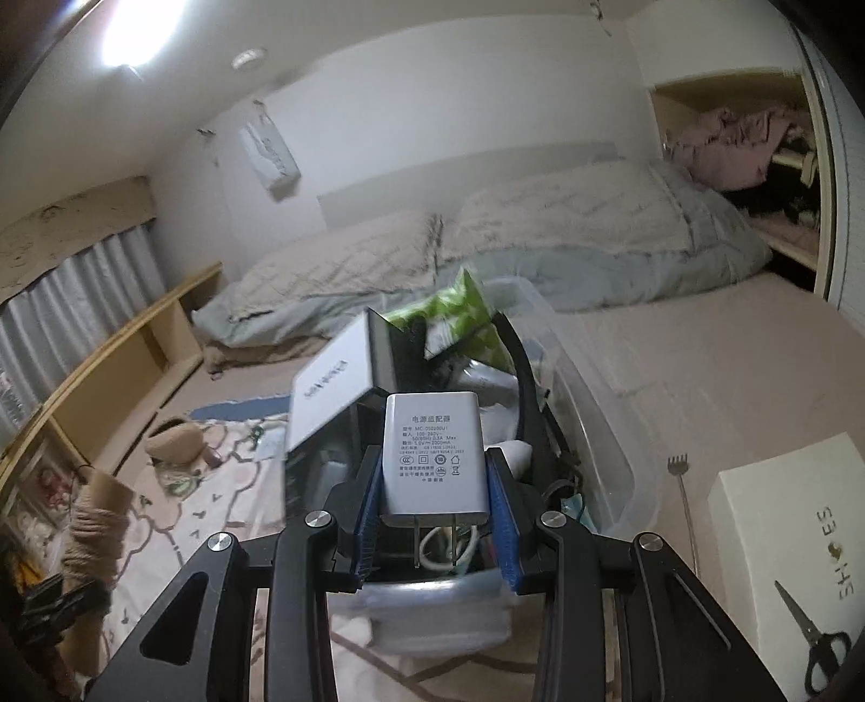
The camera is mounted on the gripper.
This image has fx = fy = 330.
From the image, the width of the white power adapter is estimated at 0.03 metres.
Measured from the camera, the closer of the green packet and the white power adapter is the white power adapter.
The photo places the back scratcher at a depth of 0.29 metres.
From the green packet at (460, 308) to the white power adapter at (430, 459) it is 0.27 metres.
